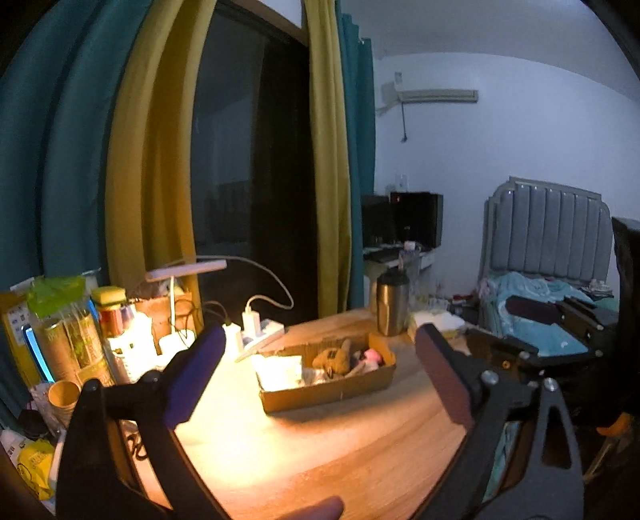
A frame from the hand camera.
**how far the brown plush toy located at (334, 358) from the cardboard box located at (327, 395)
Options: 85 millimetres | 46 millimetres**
85 millimetres

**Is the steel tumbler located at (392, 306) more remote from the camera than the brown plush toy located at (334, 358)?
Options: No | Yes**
Yes

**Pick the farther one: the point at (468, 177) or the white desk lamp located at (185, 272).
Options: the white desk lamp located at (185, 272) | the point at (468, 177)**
the point at (468, 177)

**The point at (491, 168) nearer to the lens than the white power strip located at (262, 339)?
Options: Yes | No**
No

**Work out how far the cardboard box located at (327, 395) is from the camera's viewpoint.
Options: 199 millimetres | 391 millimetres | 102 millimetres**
391 millimetres

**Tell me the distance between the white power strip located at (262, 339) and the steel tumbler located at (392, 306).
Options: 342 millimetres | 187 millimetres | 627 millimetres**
342 millimetres

